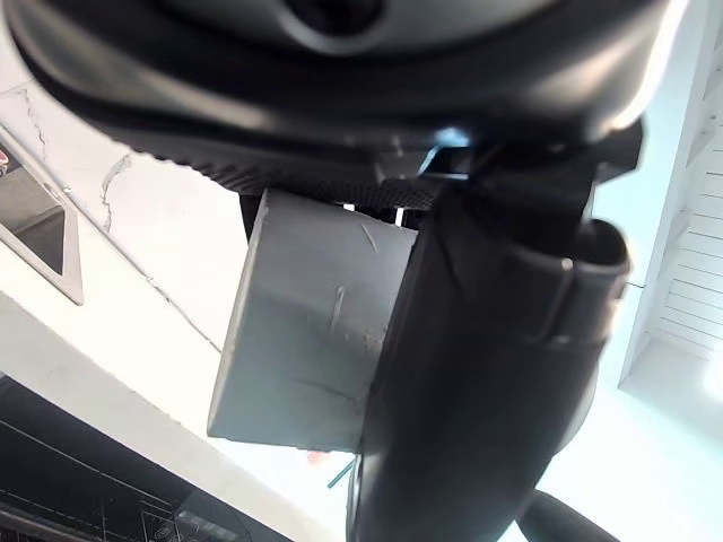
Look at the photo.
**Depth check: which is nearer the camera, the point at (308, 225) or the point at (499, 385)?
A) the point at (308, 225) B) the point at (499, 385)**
B) the point at (499, 385)

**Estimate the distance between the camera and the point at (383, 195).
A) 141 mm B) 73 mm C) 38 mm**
B) 73 mm

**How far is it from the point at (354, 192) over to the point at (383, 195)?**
6 mm

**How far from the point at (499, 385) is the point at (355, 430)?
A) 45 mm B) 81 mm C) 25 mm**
A) 45 mm

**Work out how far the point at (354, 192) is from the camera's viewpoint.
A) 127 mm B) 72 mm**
B) 72 mm

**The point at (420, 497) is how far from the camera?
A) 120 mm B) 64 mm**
B) 64 mm

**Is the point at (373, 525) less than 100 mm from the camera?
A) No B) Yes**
B) Yes

